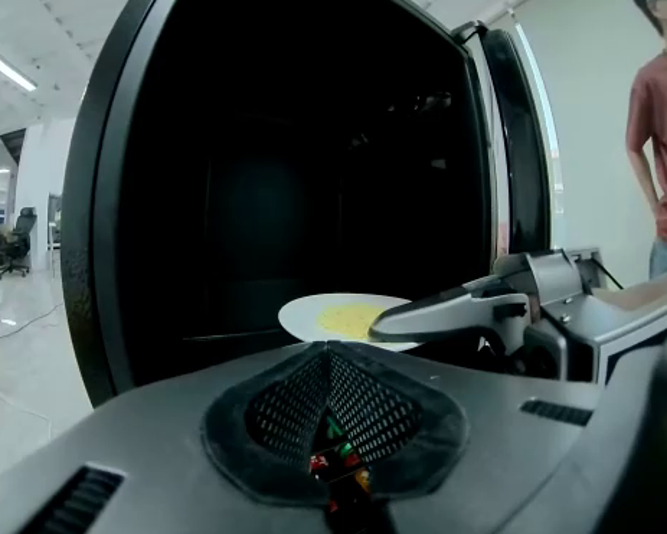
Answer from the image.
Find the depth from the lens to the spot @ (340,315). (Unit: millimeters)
From the lens, the spot @ (340,315) is about 208 mm away.
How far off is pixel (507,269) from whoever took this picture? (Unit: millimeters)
Pixel (507,269) is at a depth of 139 mm.
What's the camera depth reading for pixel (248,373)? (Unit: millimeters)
The depth at pixel (248,373) is 81 mm.
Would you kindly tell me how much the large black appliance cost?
Sorry, the photo can't tell me.
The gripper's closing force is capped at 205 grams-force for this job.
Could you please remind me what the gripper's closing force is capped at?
The closing force is capped at 205 grams-force.
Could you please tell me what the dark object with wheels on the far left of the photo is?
It is an office chair.
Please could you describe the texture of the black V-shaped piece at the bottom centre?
A mesh-like grid of small holes.
